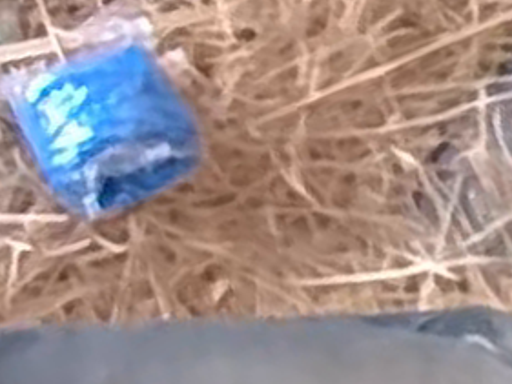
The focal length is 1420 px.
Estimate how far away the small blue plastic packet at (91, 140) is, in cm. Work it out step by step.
Edges: (32, 159), (183, 97)
True size ≈ 10.8 cm
Size in pixels = sqrt((183 - 32)^2 + (159 - 97)^2) = 163 px
Distance = focal length * true size / size in pixels = 1420 * 10.8 / 163 = 94.1 cm
